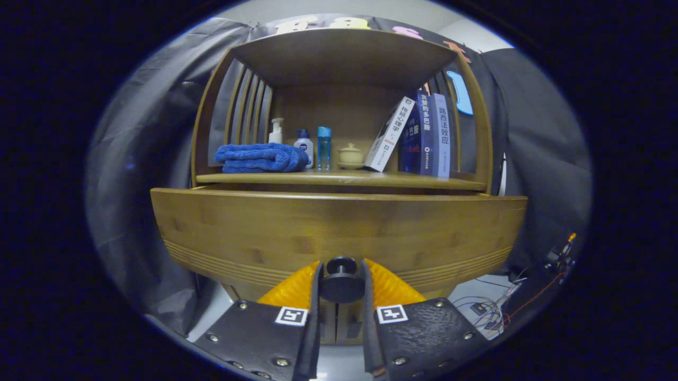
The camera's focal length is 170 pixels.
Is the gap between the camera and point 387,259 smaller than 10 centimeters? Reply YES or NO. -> NO.
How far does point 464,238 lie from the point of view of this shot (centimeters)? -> Maybe 17.9 centimeters.
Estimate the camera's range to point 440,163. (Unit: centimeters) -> It's about 35.8 centimeters away.
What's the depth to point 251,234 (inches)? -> Maybe 6.7 inches.
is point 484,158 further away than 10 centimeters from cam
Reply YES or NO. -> YES.
